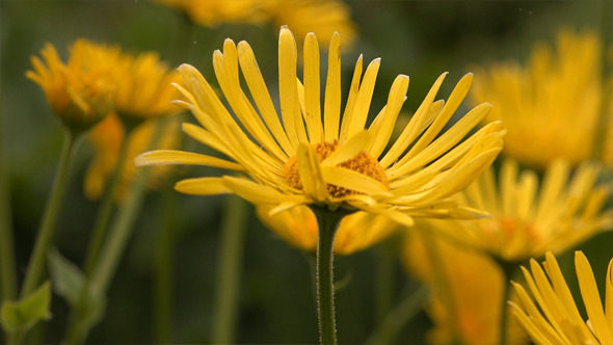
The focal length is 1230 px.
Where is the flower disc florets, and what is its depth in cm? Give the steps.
Location: (351, 164)
Edge pixels: (284, 168), (384, 171)
Size in the image = √((384 - 284)² + (171 - 168)²) = 100 px
Actual size ≈ 1.6 cm
Depth = focal length · actual size / size in the image = 1230 · 1.6 / 100 = 19.7 cm
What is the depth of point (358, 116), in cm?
19.8
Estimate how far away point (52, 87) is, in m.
0.23
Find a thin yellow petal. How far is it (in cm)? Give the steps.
Location: (289, 88)
Edge pixels: (284, 26), (295, 147)
Size in the image = √((295 - 284)² + (147 - 26)²) = 121 px
Actual size ≈ 1.9 cm
Depth = focal length · actual size / size in the image = 1230 · 1.9 / 121 = 19.3 cm
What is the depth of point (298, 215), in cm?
22.1
